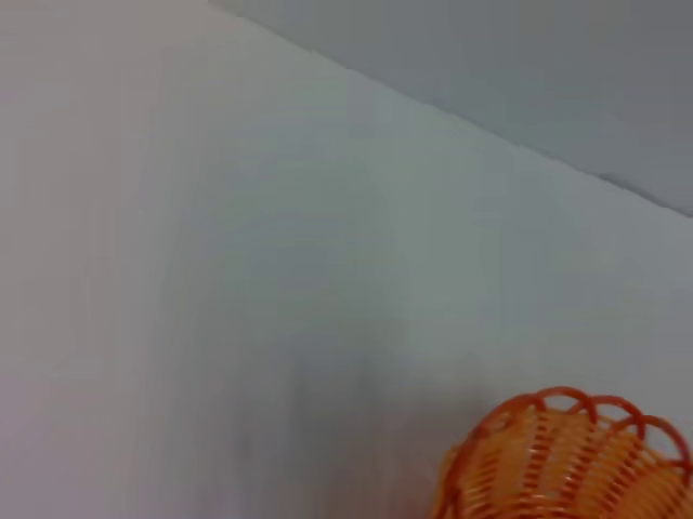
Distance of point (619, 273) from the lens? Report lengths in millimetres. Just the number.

468

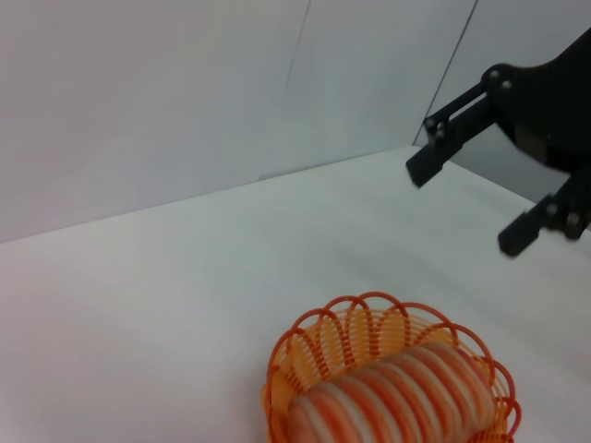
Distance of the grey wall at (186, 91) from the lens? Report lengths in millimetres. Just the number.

493

